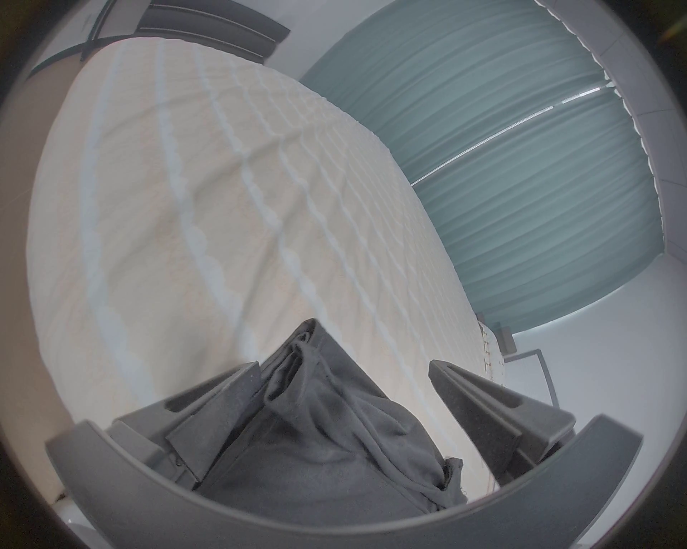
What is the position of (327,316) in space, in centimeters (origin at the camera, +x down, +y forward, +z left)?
(4.3, 18.8, 1.5)

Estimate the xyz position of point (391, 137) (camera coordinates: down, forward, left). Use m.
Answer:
(-1.129, 1.287, -0.411)

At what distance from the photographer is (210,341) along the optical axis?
0.338 feet

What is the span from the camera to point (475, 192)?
117.1cm

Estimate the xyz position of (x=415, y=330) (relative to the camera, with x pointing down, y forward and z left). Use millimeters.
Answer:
(104, 324, -136)

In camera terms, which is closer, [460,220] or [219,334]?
[219,334]

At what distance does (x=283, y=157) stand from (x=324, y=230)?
12.4cm

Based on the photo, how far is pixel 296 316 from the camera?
0.161m

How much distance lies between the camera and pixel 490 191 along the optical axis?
43.75 inches

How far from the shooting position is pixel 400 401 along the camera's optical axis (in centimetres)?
22.0

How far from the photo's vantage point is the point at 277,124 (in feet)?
0.818

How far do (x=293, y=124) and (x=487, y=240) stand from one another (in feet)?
5.238

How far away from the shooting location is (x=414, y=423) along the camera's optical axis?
20.7 centimetres

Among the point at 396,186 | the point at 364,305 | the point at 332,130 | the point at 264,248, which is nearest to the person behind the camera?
the point at 264,248

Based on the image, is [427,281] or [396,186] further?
[396,186]

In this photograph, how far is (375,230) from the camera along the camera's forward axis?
0.353 m

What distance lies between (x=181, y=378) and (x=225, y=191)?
15.6 cm

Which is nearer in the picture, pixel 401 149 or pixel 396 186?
pixel 396 186

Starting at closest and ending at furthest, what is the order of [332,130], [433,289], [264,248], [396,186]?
[264,248], [332,130], [433,289], [396,186]

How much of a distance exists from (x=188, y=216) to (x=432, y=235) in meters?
1.030

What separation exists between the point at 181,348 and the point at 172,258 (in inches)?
2.39

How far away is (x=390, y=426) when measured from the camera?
0.563ft

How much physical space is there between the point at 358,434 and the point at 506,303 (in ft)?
6.399
